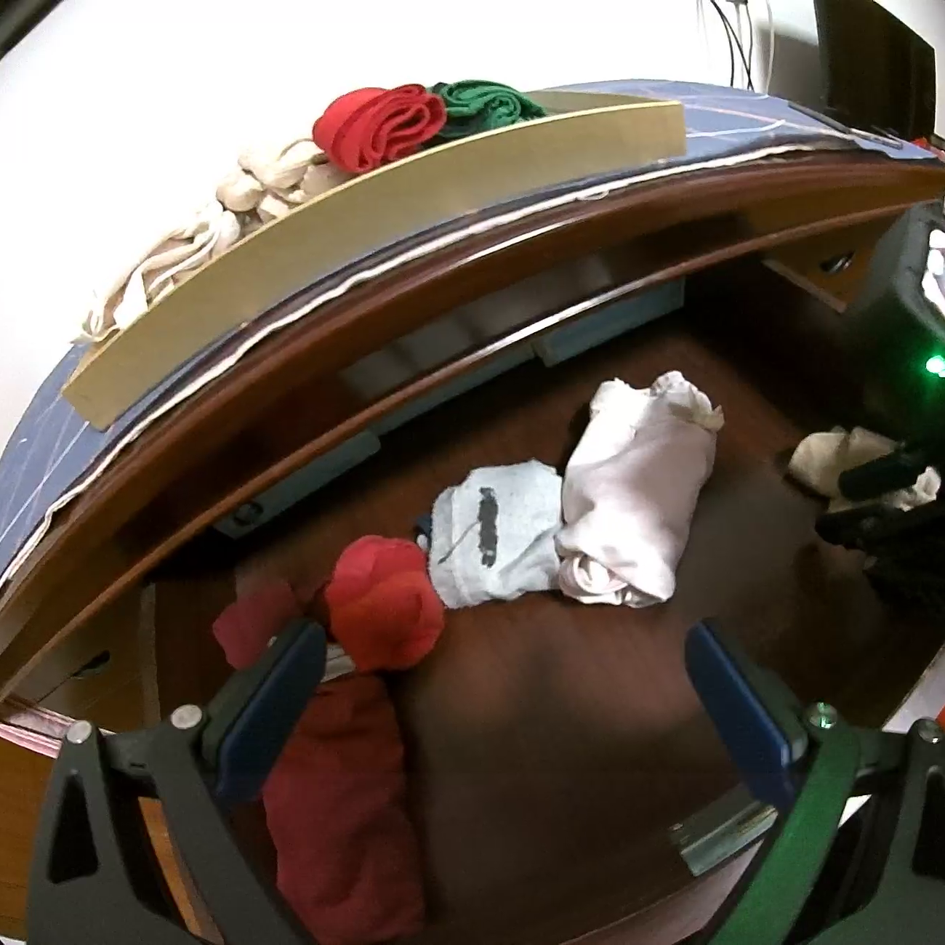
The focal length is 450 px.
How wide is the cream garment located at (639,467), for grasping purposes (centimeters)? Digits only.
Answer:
6.7
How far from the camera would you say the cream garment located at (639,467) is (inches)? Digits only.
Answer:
8.2
